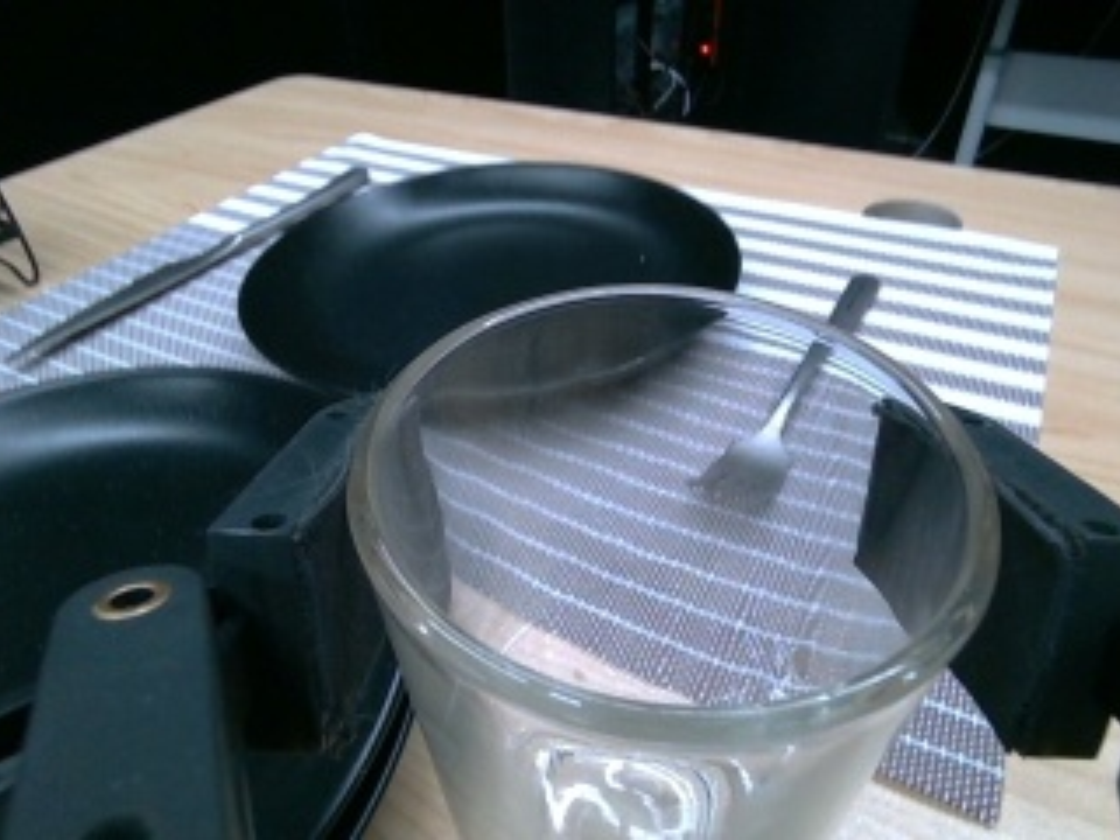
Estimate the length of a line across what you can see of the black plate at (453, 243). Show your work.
Real size ≈ 20.9 cm
Edge pixels: (242, 325), (690, 200)
Size in the image = sqrt((690 - 242)^2 + (325 - 200)^2) = 465 px
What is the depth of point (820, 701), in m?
0.059
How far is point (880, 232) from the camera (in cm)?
38.8
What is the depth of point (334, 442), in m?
0.086
